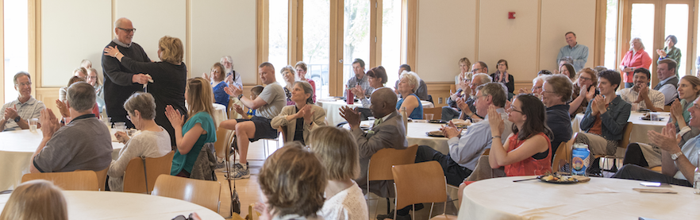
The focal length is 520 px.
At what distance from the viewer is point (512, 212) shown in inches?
81.4

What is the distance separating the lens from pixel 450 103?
27.1 ft

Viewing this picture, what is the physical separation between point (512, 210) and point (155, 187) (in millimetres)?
1662

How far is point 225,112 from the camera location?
6832 mm

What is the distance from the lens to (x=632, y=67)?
33.1 ft

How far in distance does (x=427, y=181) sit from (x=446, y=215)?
0.23 m

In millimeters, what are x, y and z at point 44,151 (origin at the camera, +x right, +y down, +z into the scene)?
(-1661, 225, 2807)

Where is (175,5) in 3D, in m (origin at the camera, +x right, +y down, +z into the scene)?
(-2.91, -1.74, 8.58)

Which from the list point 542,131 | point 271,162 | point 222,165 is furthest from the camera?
point 222,165

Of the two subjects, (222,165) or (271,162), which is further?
(222,165)

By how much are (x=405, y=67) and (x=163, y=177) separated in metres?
7.08

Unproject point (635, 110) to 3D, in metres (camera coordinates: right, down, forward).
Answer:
(3.45, 0.00, 6.24)

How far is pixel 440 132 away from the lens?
441 centimetres

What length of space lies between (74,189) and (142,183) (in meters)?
0.57

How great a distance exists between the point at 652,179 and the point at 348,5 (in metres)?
7.34

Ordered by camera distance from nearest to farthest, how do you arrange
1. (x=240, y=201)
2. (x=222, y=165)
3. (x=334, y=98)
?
(x=240, y=201)
(x=222, y=165)
(x=334, y=98)

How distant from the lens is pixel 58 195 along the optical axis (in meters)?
1.39

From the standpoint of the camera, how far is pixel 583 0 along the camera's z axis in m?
11.2

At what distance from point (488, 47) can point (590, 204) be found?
9121 millimetres

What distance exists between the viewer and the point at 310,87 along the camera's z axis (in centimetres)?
509

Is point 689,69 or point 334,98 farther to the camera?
point 689,69

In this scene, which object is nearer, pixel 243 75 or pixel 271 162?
pixel 271 162

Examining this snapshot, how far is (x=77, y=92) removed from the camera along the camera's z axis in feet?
9.44
